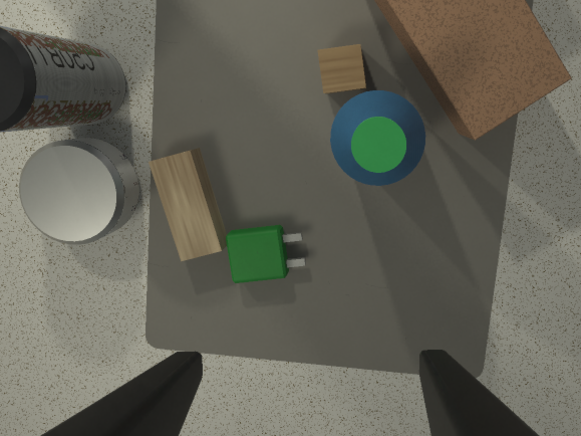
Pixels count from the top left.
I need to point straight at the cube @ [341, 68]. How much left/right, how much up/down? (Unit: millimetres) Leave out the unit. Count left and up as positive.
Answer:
(-4, +95)
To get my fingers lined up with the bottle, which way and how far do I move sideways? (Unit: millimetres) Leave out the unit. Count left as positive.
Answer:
-25
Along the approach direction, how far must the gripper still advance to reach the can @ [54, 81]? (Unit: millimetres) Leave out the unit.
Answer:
207
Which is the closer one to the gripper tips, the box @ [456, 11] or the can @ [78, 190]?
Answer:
box
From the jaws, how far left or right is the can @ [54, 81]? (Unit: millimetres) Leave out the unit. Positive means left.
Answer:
+178
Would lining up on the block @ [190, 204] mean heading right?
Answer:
no
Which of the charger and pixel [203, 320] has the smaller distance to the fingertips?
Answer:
charger
